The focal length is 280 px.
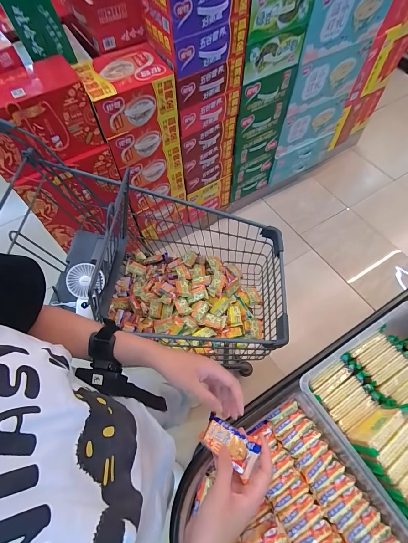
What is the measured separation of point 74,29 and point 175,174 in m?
0.579

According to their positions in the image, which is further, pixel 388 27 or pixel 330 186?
pixel 330 186

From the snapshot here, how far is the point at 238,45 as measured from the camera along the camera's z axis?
97.0 centimetres

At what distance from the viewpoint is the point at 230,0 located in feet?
2.885

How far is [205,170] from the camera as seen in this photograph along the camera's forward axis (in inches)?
51.83

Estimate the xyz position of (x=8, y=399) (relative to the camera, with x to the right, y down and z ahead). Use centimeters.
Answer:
(-14.2, 9.4, 19.3)

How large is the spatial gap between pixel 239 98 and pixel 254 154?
332 millimetres

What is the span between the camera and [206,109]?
1082mm

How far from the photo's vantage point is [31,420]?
0.652 feet

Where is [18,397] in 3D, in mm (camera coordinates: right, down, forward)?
(-139, 96, 199)

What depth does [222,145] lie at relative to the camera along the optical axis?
1.274 metres

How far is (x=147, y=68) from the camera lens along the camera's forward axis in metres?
0.898

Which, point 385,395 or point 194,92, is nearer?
point 385,395

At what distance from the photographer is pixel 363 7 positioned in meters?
1.151

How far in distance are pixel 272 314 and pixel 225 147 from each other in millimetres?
857

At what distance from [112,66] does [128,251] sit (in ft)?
1.935

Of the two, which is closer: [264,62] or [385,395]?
[385,395]

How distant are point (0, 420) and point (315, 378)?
19.18 inches

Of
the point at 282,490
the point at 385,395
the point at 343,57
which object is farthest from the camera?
the point at 343,57

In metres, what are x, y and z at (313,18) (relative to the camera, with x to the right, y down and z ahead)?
(0.402, -0.922, 1.071)

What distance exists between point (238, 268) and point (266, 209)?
81.5 centimetres

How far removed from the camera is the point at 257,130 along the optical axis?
4.344 ft

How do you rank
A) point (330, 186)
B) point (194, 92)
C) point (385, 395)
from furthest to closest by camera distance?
point (330, 186), point (194, 92), point (385, 395)
